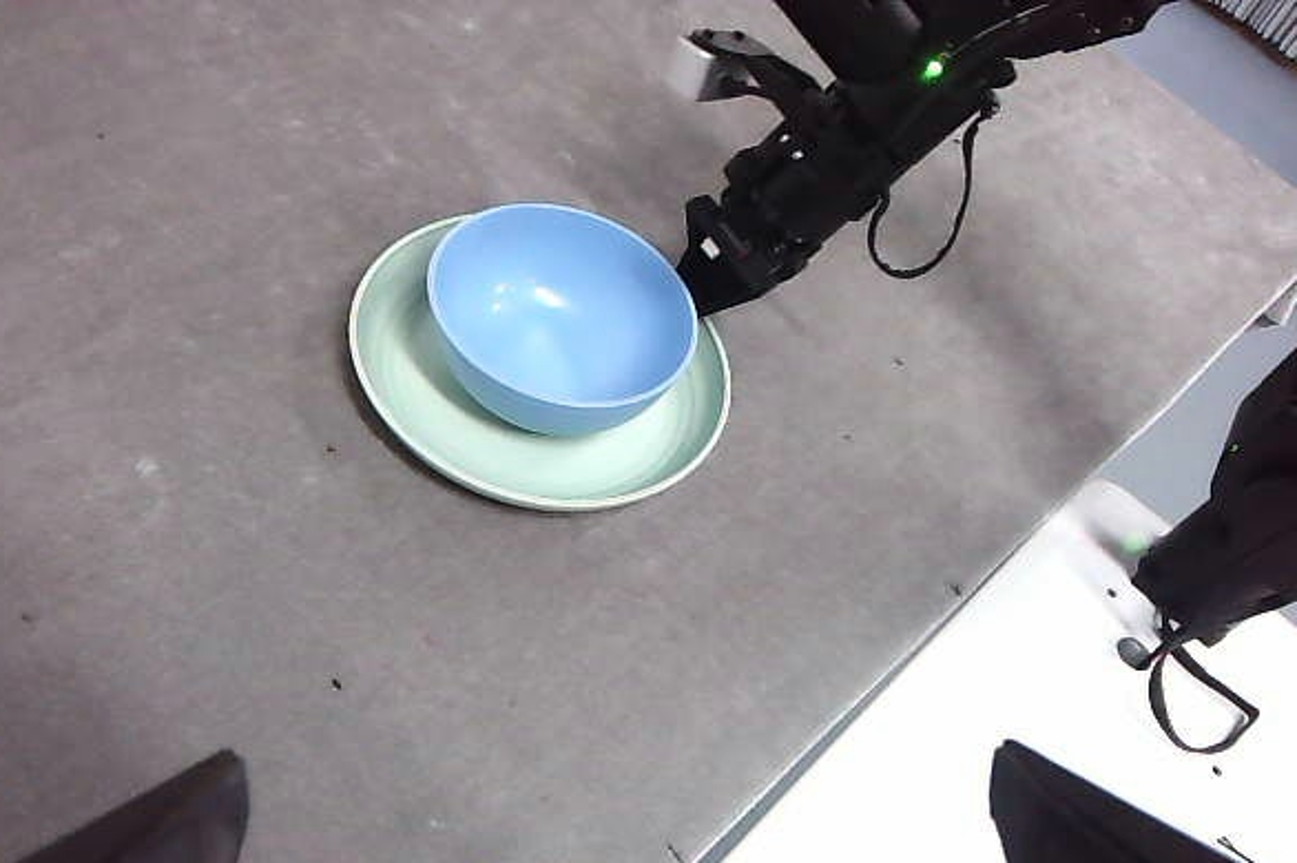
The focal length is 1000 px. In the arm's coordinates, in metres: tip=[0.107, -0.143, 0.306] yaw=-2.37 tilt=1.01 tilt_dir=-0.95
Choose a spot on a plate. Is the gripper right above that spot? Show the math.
Plate: at (563, 476)
Spot straight below the gripper: below the image
Error right in the image ~ 0.029 m
Error up in the image ~ 0.271 m
Image right, in the arm's axes = (cos(yaw), sin(yaw)) = (cos(-2.37), sin(-2.37)) = (-0.717, -0.697)
Image up, in the arm's axes = (-sin(yaw), cos(yaw)) = (0.697, -0.717)
Move = error right * image right + error up * image up = 0.029 * (-0.717, -0.697) + 0.271 * (0.697, -0.717) = (0.168, -0.215) m
New position = tip + move = (0.107, -0.143) + (0.168, -0.215) = (0.275, -0.358) m
Distance to move = sqrt(0.168**2 + (-0.215)**2) = 0.273 m
Lined up (within 0.02 m)? 0.273 >= 0.02, so no
